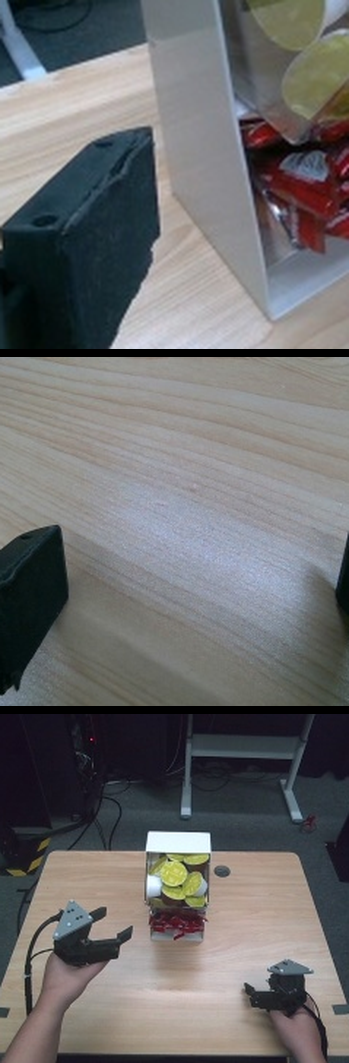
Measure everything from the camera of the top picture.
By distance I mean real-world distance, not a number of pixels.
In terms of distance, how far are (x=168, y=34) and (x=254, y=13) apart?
0.261 feet

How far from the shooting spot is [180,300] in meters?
0.319

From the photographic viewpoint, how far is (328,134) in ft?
0.712

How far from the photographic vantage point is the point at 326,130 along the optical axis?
21.4cm

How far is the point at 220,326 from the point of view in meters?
0.303

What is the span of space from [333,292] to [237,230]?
75mm

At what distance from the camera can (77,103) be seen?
472mm

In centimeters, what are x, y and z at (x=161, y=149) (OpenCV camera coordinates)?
(-0.8, -2.0, 41.8)

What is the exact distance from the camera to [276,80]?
199 millimetres

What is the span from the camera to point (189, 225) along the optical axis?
359 millimetres

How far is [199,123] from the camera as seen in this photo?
27.5 centimetres

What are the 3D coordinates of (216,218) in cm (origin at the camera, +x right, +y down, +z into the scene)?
(2.6, 2.6, 31.4)

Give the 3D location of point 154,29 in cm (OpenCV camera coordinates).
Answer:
(-1.0, -7.7, 28.0)

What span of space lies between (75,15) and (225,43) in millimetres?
1879

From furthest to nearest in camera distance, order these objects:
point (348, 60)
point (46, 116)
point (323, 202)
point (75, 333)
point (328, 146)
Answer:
1. point (46, 116)
2. point (328, 146)
3. point (323, 202)
4. point (348, 60)
5. point (75, 333)

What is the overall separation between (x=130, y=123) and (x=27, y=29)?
162.2 centimetres

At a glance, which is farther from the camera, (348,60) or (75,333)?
(348,60)

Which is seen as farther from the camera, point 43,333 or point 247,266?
point 247,266

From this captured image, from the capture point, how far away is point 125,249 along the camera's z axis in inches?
3.49

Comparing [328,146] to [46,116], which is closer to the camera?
[328,146]

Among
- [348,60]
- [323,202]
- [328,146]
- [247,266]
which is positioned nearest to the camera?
[348,60]

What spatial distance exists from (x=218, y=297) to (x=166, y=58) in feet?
0.468

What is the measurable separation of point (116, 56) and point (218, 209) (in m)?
0.272
